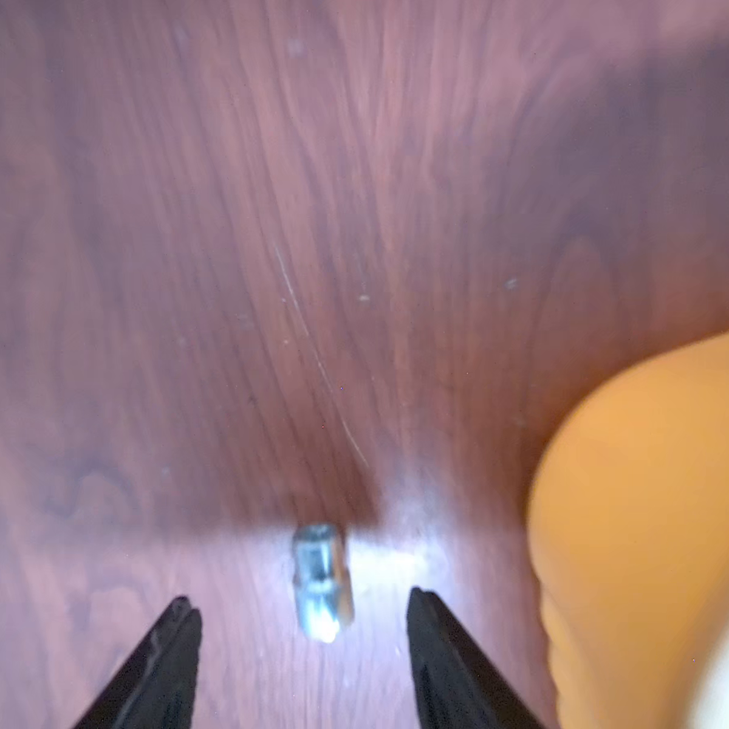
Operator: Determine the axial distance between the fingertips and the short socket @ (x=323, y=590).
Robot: around 0.8 cm
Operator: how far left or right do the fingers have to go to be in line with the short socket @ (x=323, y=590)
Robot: right 0.4 cm
